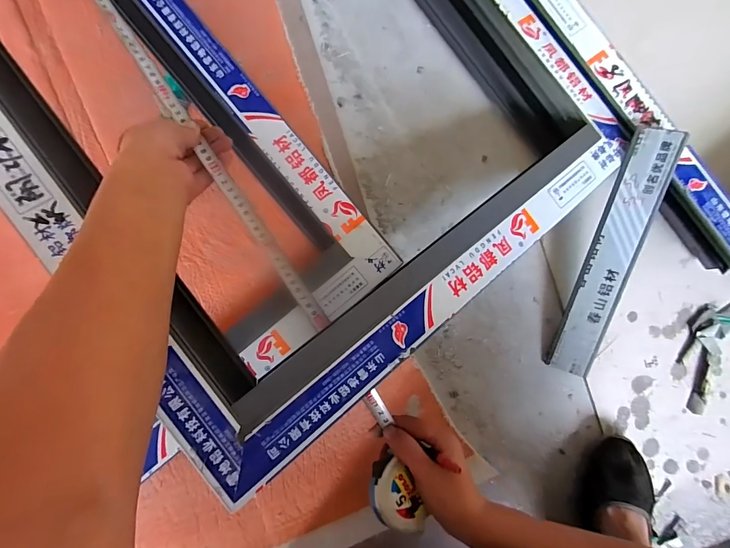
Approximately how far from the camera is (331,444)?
0.448 meters

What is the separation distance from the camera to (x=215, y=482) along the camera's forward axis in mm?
266

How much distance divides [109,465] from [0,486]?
0.039 metres

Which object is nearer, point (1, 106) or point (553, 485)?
point (1, 106)

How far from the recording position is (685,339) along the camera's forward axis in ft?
1.620

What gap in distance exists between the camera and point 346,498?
0.441 meters

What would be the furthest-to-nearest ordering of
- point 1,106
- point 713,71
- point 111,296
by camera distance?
point 713,71, point 1,106, point 111,296

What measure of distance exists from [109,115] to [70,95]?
51 millimetres

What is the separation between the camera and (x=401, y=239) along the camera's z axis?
18.99 inches

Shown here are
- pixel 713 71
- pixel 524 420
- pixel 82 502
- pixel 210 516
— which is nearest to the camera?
pixel 82 502

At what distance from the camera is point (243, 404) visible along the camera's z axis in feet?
0.932

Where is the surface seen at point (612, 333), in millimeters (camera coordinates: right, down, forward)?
(342, 83, 488)

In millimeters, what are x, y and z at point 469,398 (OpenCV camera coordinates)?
(143, 171, 484)

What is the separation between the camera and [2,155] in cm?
27.2

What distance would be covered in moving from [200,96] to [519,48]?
40.0 cm

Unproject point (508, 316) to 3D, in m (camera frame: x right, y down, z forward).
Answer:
(0.200, 0.059, 0.494)

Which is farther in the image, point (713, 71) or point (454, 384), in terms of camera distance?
point (713, 71)

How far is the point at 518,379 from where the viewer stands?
48.9 centimetres

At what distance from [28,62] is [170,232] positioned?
40.3cm

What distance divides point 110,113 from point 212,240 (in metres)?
0.215

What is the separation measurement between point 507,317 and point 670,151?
26.7 cm

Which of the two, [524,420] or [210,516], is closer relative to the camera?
[210,516]

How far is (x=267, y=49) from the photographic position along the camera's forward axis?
461 millimetres
